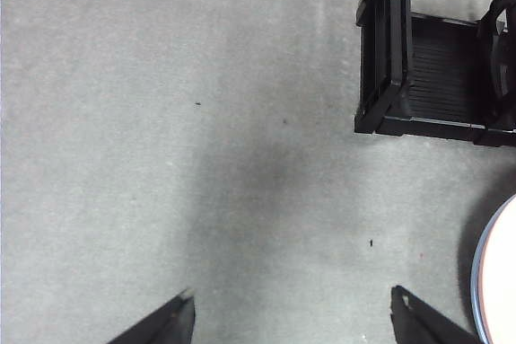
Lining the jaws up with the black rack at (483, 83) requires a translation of 17 centimetres right and 4 centimetres up.
